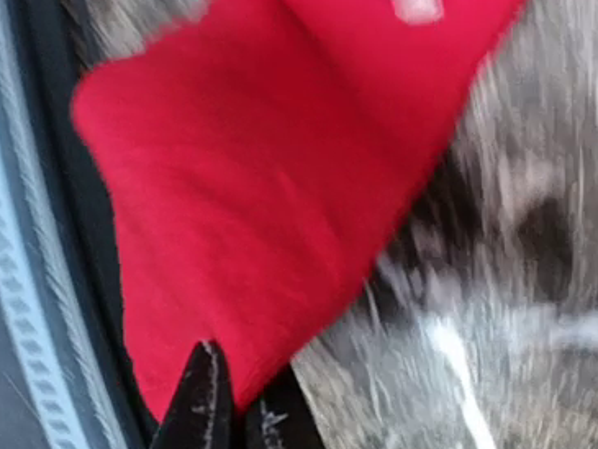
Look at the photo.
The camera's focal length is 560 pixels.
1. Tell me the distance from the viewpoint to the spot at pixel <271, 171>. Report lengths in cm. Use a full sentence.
From where the picture was taken, the spot at pixel <271, 171> is about 10.9 cm away.
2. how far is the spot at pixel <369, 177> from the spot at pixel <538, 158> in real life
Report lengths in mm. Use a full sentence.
The spot at pixel <538, 158> and the spot at pixel <369, 177> sit about 42 mm from each other.
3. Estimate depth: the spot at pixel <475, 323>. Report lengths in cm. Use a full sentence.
In camera coordinates, the spot at pixel <475, 323> has a depth of 14.2 cm.
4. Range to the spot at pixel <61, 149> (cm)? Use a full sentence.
Looking through the camera, the spot at pixel <61, 149> is about 21.7 cm away.
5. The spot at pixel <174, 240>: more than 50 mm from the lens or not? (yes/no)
Yes
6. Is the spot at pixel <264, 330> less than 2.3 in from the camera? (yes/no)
No
